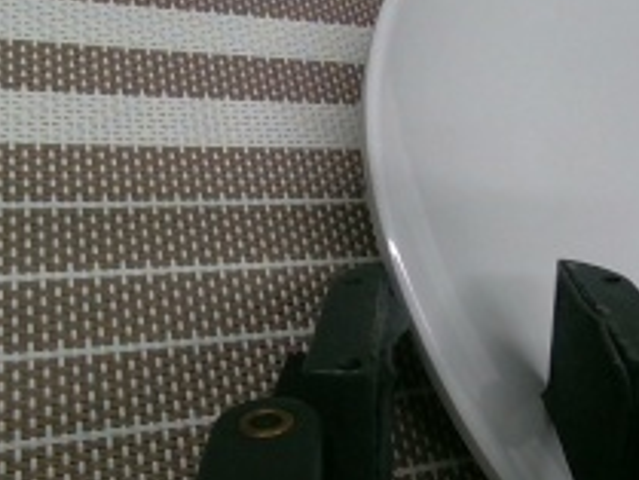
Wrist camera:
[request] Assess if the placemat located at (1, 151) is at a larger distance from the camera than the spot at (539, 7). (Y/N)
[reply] N.
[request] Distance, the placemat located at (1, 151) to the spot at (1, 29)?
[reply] 0.03 metres.
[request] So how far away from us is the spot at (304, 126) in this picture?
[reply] 0.13 metres.
